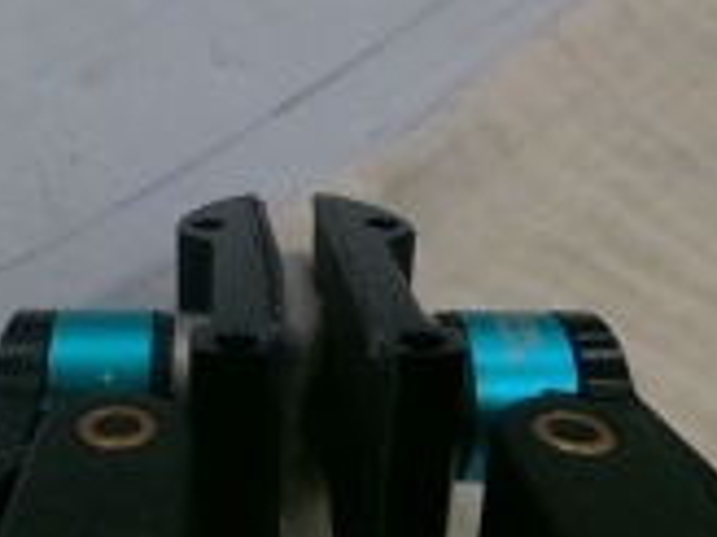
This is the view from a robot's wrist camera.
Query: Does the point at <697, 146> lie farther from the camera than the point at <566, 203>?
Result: yes
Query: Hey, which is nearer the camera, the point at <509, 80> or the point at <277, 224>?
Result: the point at <277, 224>
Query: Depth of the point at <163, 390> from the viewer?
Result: 8.0 cm
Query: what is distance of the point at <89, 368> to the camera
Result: 7.9 cm
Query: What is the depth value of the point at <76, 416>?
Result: 6.9 cm
